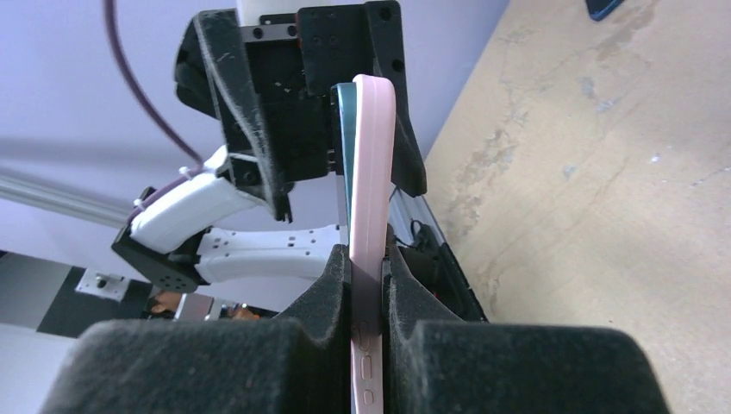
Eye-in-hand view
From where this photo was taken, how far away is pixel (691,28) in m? About 0.300 meters from the camera.
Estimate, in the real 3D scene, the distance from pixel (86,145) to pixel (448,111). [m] approx 0.669 meters
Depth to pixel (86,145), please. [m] Roughly 0.670 meters from the viewpoint.
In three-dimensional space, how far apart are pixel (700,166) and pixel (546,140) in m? About 0.167 meters apart.
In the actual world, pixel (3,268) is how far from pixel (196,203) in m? Somewhere around 3.391 meters.
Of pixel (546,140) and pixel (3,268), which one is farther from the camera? Probably pixel (3,268).
